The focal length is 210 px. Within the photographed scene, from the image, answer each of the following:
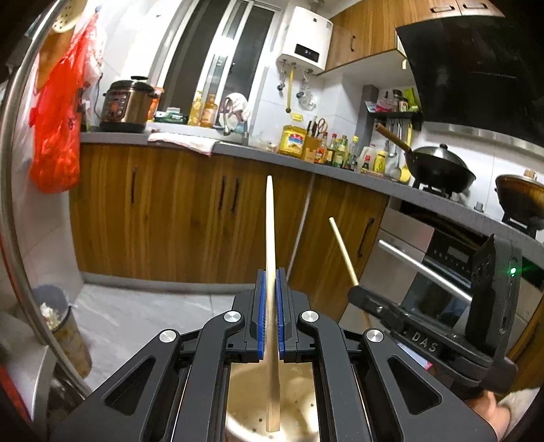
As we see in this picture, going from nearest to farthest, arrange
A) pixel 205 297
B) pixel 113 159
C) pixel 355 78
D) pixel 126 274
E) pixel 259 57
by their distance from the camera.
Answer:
pixel 113 159, pixel 126 274, pixel 205 297, pixel 355 78, pixel 259 57

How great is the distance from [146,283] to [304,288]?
2.721ft

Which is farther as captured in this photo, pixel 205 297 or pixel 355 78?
pixel 355 78

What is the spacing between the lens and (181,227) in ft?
2.917

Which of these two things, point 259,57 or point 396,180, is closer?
point 396,180

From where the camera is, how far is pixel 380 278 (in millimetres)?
611

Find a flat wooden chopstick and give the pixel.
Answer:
(270, 224)

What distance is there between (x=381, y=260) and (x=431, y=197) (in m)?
0.271

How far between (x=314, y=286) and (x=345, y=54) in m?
1.468

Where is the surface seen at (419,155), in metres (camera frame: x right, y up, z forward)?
(0.561, 0.265, 0.625)

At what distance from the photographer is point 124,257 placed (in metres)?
0.826

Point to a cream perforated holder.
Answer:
[299,405]

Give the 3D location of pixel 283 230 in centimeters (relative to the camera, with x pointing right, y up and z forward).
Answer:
(5.8, -2.7, 108.7)

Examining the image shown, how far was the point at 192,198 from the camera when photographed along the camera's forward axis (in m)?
0.863

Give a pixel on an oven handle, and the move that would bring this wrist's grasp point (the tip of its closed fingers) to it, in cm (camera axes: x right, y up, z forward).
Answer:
[425, 269], offset (39.3, -7.9, 29.4)

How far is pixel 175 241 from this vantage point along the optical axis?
0.901 meters

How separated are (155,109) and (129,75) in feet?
1.173

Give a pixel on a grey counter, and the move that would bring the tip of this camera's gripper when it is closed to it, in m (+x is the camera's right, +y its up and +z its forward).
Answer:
(258, 151), offset (-0.059, 0.351, 0.741)

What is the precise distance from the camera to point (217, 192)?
0.896m

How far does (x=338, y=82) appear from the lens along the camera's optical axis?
122.3cm

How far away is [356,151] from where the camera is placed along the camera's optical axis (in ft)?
4.216
